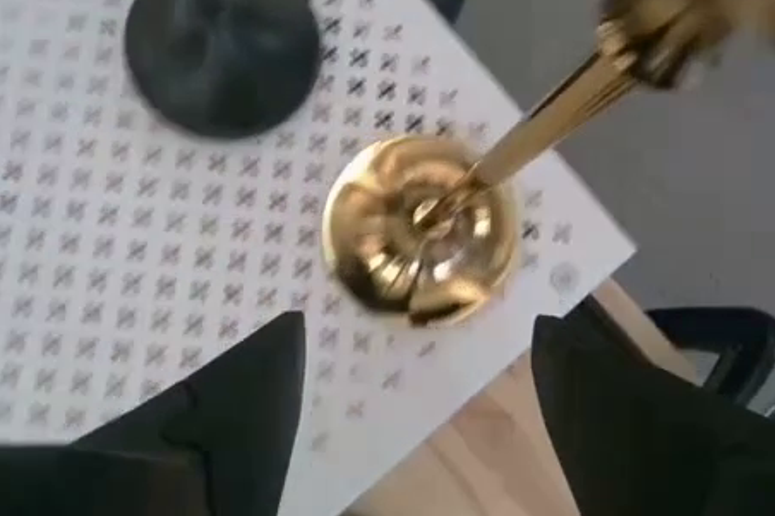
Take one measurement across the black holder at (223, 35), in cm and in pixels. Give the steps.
Physical span ≈ 6.5 cm
Opposite edges: (136, 1), (310, 89)
Span in pixels = sqrt((310 - 136)^2 + (89 - 1)^2) = 195 px
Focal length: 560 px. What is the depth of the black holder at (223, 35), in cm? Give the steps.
Distance = focal length * physical span / span in pixels = 560 * 6.5 / 195 = 18.7 cm
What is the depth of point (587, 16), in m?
1.298
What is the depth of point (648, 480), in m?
0.068
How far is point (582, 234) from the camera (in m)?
0.200
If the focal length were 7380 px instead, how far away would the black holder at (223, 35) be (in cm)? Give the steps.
Distance = focal length * physical span / span in pixels = 7380 * 6.5 / 195 = 246.0 cm
